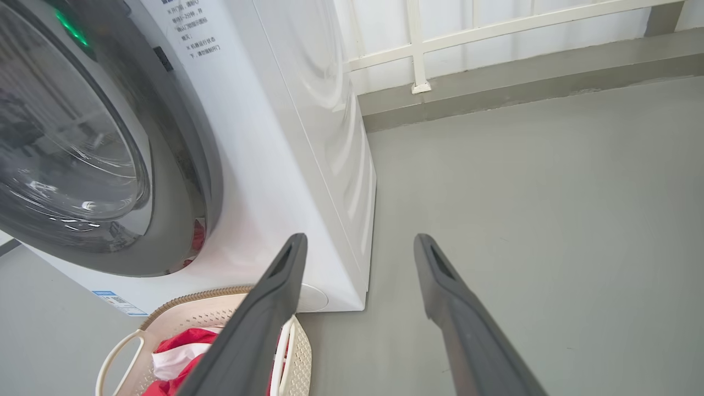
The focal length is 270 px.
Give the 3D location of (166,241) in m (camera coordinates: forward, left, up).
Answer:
(0.349, 0.243, -0.059)

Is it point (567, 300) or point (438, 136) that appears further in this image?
point (438, 136)

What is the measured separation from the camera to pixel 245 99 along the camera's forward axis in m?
0.247

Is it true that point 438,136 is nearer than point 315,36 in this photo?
No

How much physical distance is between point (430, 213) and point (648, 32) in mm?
1194

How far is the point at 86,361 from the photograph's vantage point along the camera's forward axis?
1.945 feet

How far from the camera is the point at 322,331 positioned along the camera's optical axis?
0.502 m

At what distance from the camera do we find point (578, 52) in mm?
993

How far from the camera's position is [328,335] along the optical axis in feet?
1.617

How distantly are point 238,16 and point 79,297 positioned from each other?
3.414 feet

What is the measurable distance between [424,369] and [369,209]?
0.348 metres

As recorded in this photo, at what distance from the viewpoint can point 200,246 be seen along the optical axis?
0.347 meters

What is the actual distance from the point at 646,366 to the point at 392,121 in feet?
2.944

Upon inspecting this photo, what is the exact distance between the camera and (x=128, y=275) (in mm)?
422

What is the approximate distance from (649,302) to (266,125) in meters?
0.600

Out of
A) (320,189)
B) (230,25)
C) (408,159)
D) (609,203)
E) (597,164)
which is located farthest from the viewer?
(408,159)

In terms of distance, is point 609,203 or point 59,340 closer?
point 609,203

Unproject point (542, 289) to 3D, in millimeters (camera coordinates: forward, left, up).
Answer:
(452, -325, -158)

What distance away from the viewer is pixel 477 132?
89.3 centimetres

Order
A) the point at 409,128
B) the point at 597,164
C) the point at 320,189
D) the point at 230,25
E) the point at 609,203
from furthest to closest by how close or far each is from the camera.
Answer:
the point at 409,128 > the point at 597,164 > the point at 609,203 > the point at 320,189 > the point at 230,25

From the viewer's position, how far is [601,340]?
371 millimetres

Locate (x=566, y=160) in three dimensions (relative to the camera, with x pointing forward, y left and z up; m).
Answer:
(0.674, -0.549, 0.092)

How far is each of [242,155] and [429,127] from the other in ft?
2.719
